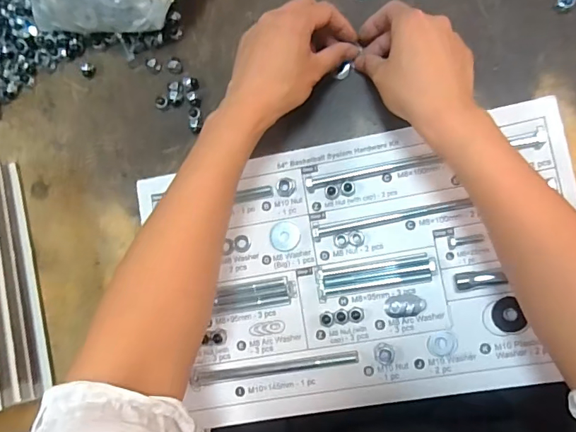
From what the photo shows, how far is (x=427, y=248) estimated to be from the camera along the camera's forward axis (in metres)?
0.413

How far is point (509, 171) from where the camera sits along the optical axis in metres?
0.325

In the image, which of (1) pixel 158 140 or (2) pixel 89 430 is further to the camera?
(1) pixel 158 140

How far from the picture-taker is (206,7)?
48.7cm

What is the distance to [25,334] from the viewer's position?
1.526 feet

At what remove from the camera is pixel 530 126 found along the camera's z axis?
0.394m

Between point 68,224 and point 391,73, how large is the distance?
350 mm

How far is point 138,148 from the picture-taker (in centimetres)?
49.2

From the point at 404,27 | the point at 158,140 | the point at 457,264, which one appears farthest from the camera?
the point at 158,140

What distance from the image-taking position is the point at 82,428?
28.3 centimetres

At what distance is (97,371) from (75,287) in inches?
7.81

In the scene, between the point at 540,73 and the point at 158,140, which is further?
the point at 158,140

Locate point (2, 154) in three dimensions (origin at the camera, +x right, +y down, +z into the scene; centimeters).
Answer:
(-29.9, -6.5, 51.8)

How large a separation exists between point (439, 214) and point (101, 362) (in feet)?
0.957

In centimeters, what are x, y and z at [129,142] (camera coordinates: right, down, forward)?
(-16.1, -7.5, 49.5)

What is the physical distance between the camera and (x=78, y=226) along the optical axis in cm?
49.0

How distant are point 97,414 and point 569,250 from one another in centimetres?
31.4

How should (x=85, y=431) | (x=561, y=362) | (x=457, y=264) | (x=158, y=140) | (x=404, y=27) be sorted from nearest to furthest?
(x=85, y=431)
(x=561, y=362)
(x=404, y=27)
(x=457, y=264)
(x=158, y=140)

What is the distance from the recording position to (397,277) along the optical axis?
0.417 meters

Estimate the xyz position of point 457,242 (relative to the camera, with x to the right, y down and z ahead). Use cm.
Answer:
(15.2, 2.4, 40.6)

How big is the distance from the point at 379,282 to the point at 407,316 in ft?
0.127

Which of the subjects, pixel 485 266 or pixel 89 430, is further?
pixel 485 266

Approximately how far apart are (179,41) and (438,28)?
0.867 ft
